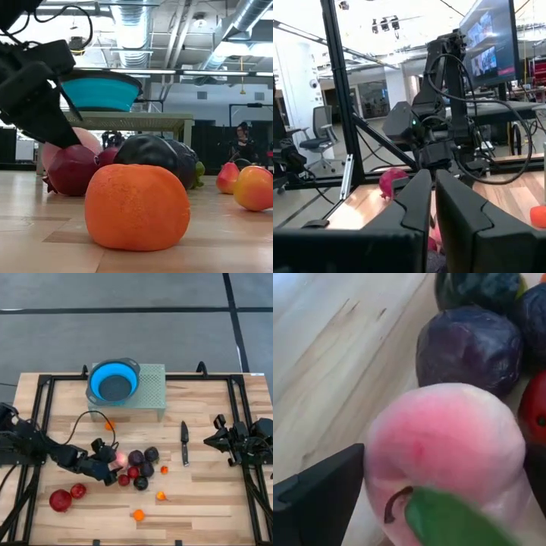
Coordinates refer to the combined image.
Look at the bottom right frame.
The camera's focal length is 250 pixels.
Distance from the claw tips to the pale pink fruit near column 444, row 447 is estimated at 2.1 centimeters.
